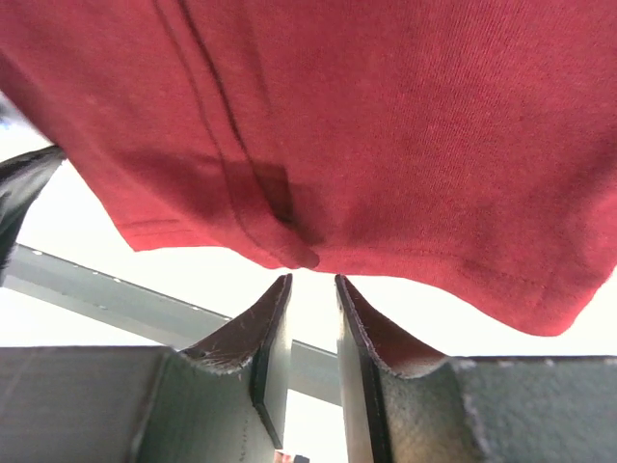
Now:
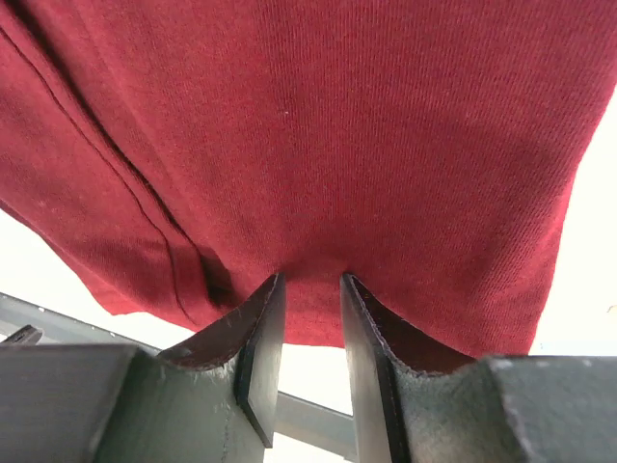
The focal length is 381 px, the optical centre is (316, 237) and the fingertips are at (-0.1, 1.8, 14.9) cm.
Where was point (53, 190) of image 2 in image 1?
[105, 85]
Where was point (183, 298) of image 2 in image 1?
[243, 215]
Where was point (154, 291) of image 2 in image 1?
[210, 207]
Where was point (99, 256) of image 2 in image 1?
[148, 167]
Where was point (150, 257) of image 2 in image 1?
[203, 171]
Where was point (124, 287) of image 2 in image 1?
[177, 203]
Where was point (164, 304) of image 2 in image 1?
[221, 221]
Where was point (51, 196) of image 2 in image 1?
[102, 92]
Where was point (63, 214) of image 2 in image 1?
[110, 115]
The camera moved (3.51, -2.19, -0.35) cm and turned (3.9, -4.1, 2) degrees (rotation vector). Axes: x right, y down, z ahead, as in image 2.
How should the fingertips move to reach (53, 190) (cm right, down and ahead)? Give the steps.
Match in image 1: (105, 85)
Lens distortion: small
With the camera's turn undone = (105, 85) rotated by (-3.9, 4.1, -2) degrees = (139, 126)
Parallax in x = 139 − 53 = 86 px
Pixels from centre = 139 − 316 = -177 px
Depth = (focal length × move right − pixels from centre × move ahead) / parallax = (381 × 3.51 − (-177) × (-0.35)) / 86 = (1337.31 − 61.95) / 86 = 1275.36 / 86 = 14.8 cm
Right of the camera = (x − centre x) × depth / focal length = (53 − 316) × 14.8 / 381 = -10.2 cm
Down from the camera = (y − centre y) × depth / focal length = (190 − 237) × 14.8 / 381 = -1.8 cm
Offset = (right, down, depth) − fingertips = (-10.2, -1.8, 14.8) − (-0.1, 1.8, 14.9) = (-10.1, -3.6, -0.1) cm
Would closing now pinch that exact spot? no
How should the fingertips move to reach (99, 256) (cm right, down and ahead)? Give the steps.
Match in image 1: (148, 167)
Lens distortion: small
With the camera's turn undone = (148, 167) rotated by (-3.9, 4.1, -2) degrees = (179, 200)
Parallax in x = 179 − 99 = 80 px
Pixels from centre = 179 − 316 = -137 px
Depth = (focal length × move right − pixels from centre × move ahead) / parallax = (381 × 3.51 − (-137) × (-0.35)) / 80 = (1337.31 − 47.95) / 80 = 1289.36 / 80 = 16.1 cm
Right of the camera = (x − centre x) × depth / focal length = (99 − 316) × 16.1 / 381 = -9.2 cm
Down from the camera = (y − centre y) × depth / focal length = (256 − 237) × 16.1 / 381 = 0.8 cm
Offset = (right, down, depth) − fingertips = (-9.2, 0.8, 16.1) − (-0.1, 1.8, 14.9) = (-9.1, -1.0, 1.2) cm
Would closing now pinch that exact spot? no
